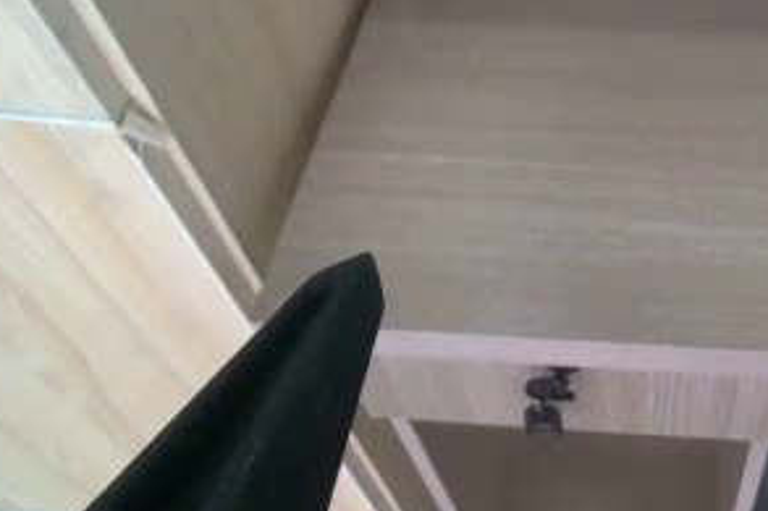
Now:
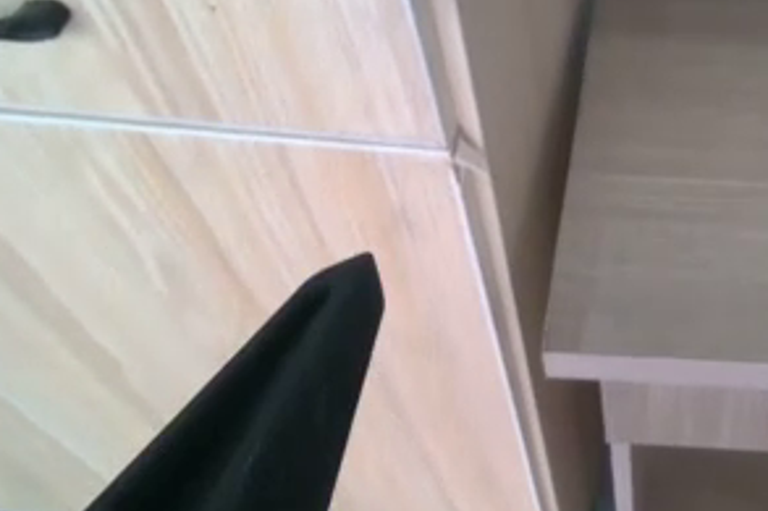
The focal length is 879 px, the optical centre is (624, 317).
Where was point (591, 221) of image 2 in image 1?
[321, 197]
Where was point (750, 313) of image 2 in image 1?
[458, 284]
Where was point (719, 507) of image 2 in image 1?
[579, 491]
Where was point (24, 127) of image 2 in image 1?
out of view
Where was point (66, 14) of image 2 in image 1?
out of view
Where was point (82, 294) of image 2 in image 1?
out of view
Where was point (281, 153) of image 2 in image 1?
out of view
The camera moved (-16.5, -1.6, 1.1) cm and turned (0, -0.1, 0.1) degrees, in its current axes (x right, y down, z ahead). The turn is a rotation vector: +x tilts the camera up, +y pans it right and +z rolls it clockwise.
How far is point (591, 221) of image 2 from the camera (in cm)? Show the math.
In image 1: (321, 197)
Lens distortion: small
Without the rotation = (321, 197) rotated by (0, 0.1, -0.1) degrees = (323, 198)
Parallax in x = 323 - 591 = -268 px
Pixels from centre = 323 - 624 = -301 px
Depth = (focal length · move right - pixels from centre · move ahead) / parallax = (879 · (-16.5) - (-301) · 1.1) / (-268) = (-14503.5 - (-331.1)) / (-268) = -14172.4 / (-268) = 52.9 cm
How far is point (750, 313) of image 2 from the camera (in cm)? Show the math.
In image 1: (458, 284)
Lens distortion: small
Without the rotation = (458, 284) rotated by (0, 0.1, -0.1) degrees = (460, 284)
Parallax in x = 460 - 750 = -290 px
Pixels from centre = 460 - 624 = -164 px
Depth = (focal length · move right - pixels from centre · move ahead) / parallax = (879 · (-16.5) - (-164) · 1.1) / (-290) = (-14503.5 - (-180.4)) / (-290) = -14323.1 / (-290) = 49.4 cm
